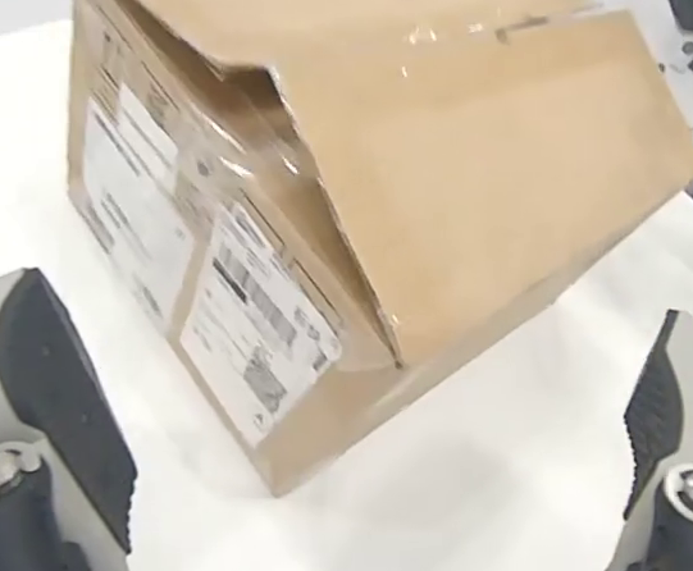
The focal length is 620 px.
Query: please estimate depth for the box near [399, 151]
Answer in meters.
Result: about 0.240 m
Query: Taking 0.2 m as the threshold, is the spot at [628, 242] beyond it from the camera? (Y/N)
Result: Y
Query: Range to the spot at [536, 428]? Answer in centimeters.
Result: about 43.3 cm
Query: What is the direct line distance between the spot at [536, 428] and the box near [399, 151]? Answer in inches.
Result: about 10.7 in
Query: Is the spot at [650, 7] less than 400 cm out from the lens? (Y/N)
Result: Y
